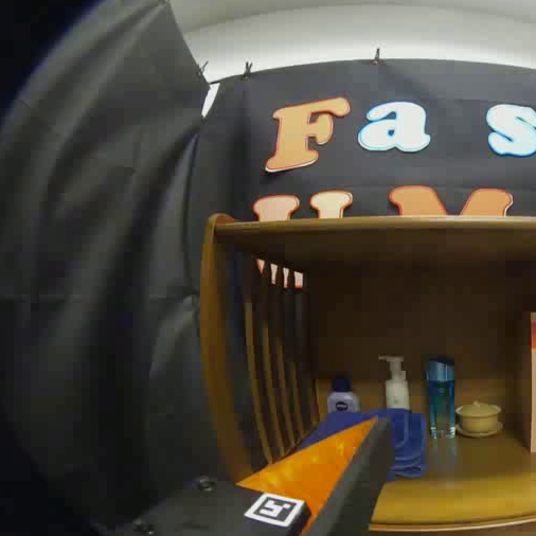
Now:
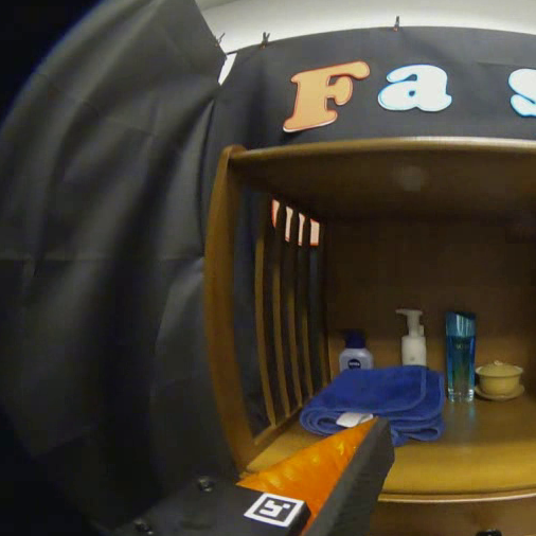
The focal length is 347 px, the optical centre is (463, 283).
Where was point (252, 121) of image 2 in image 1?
[235, 157]
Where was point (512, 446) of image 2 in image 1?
[491, 480]
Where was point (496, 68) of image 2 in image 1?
[474, 104]
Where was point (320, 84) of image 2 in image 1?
[301, 121]
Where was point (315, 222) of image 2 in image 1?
[298, 273]
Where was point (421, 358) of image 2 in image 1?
[404, 402]
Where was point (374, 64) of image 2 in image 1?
[354, 100]
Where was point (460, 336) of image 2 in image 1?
[440, 380]
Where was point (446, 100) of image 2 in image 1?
[425, 139]
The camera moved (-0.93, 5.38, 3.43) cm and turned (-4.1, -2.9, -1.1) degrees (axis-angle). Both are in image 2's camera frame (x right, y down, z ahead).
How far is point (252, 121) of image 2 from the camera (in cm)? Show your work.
In image 1: (235, 157)
Lens distortion: too large to triangulate
Depth by eye ~ 80.9 cm
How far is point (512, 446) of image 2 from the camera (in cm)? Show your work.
In image 1: (491, 480)
Lens distortion: too large to triangulate
Depth by eye ~ 38.2 cm
